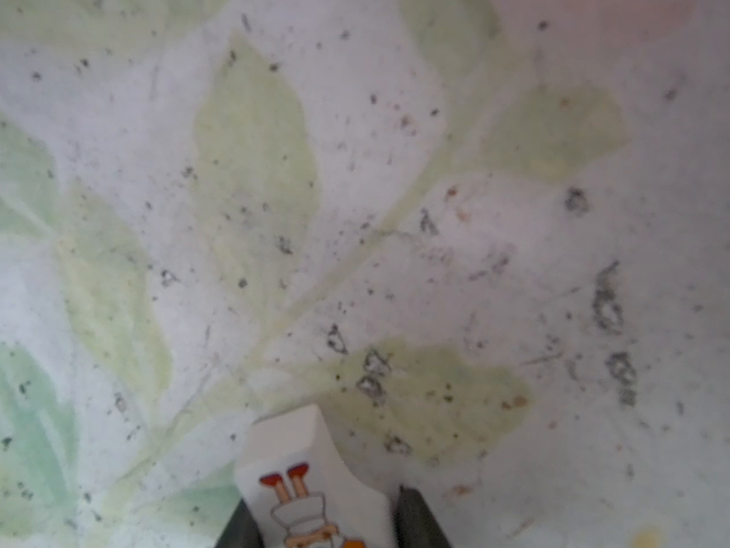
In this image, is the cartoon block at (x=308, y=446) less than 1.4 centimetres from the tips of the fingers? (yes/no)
no
